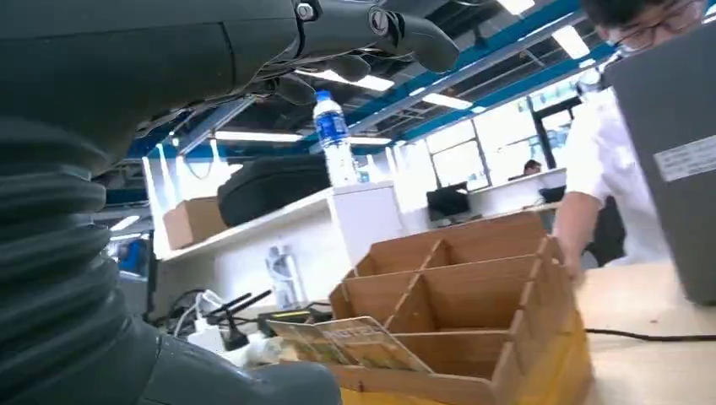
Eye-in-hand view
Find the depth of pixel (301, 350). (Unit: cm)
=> 28.2 cm.
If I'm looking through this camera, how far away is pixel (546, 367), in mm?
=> 230 mm.
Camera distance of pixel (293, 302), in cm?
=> 104.2 cm.
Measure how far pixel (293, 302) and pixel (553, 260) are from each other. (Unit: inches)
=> 34.2 in.
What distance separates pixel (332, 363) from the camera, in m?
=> 0.271 m.
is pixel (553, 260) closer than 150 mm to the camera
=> No.
